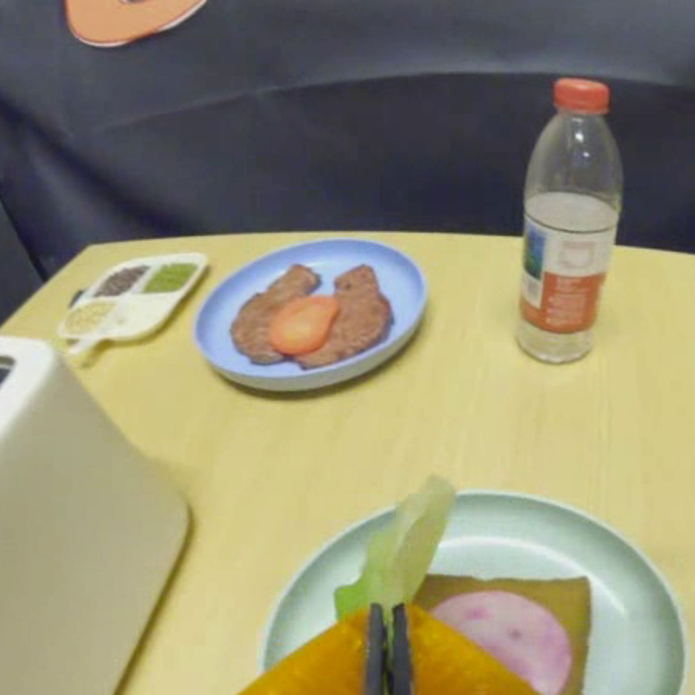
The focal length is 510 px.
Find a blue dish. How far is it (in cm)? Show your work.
Position in the image: (330, 255)
Edges: (198, 343), (426, 286)
Span in the image = sqrt((426 - 198)^2 + (343 - 286)^2) = 235 px
Actual span ≈ 20.9 cm
Distance = focal length * actual span / span in the image = 510 * 20.9 / 235 = 45.4 cm
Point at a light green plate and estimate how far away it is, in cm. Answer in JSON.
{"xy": [520, 535], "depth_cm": 25.9}
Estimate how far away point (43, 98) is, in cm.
53.1
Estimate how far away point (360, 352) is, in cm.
39.7
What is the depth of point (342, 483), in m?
0.322
